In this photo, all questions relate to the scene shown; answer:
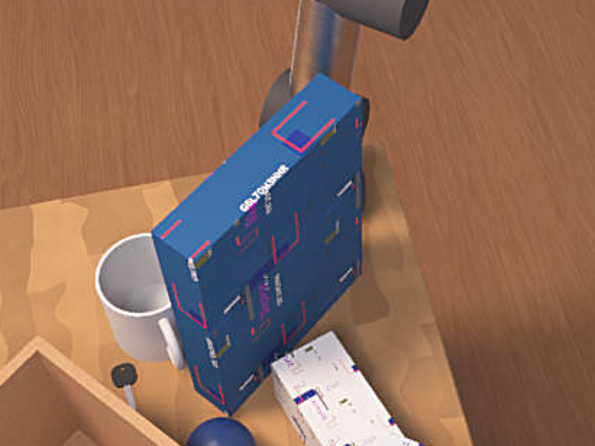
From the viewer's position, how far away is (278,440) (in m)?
1.072

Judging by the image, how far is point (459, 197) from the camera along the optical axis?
197.4cm

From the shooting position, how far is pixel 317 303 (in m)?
1.110

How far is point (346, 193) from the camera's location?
1.014 m

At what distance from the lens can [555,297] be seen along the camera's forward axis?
1.854m

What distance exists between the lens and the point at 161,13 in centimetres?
225.3

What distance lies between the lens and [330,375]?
102.6 centimetres

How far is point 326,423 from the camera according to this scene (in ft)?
3.283

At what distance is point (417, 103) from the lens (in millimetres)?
2097
